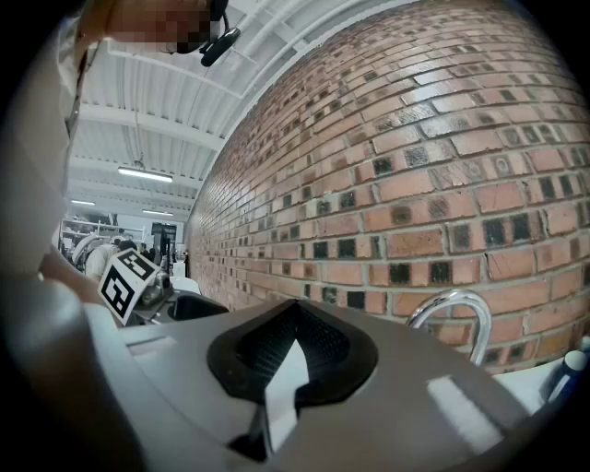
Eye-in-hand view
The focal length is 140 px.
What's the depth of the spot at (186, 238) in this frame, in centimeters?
about 339.0 centimeters
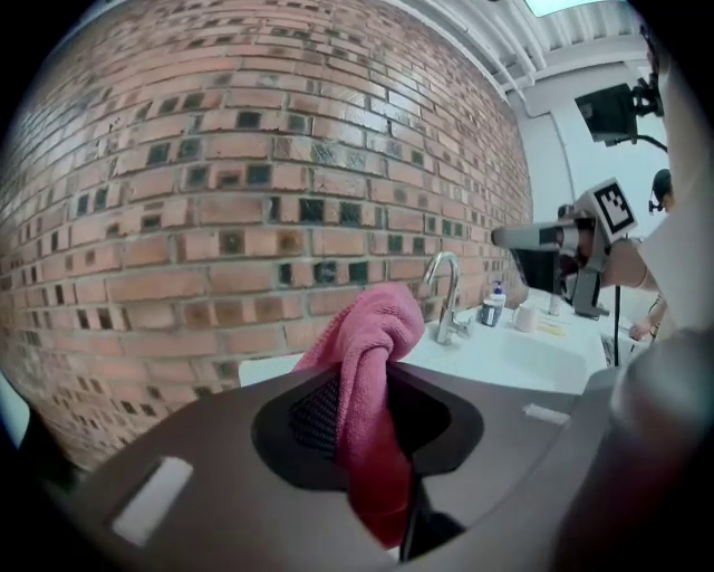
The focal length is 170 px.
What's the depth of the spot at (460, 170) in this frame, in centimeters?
about 46.1 centimeters
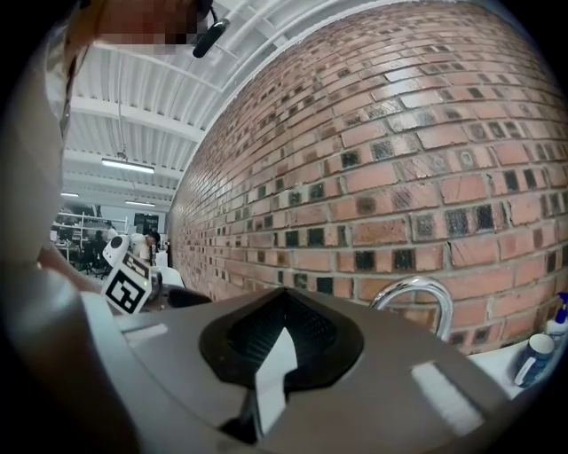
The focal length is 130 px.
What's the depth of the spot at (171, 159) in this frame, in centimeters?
about 241.8 centimeters
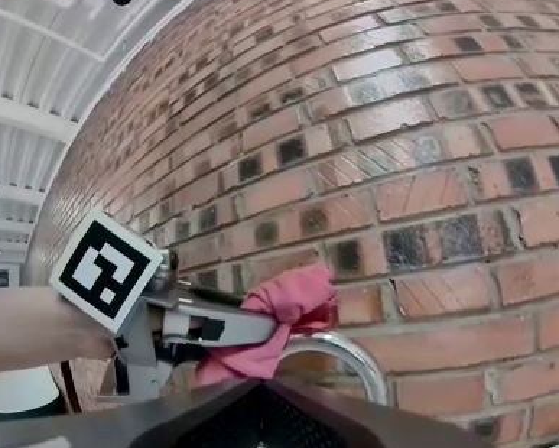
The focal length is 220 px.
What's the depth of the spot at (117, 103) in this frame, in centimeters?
about 88.3 centimeters
